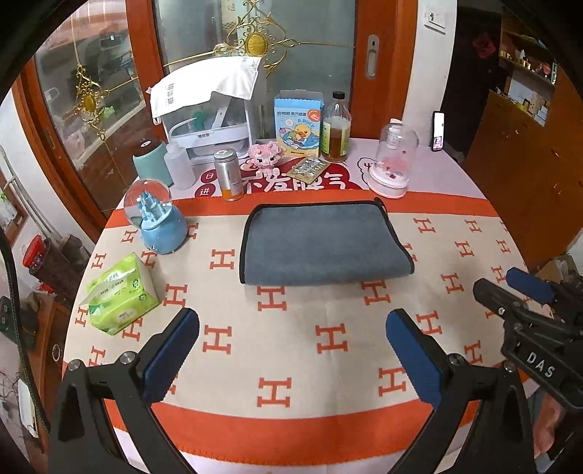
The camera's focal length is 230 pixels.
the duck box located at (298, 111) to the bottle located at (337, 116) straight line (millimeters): 99
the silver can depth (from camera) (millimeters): 434
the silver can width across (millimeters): 50
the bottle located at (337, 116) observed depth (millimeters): 487
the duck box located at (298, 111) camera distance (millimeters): 497
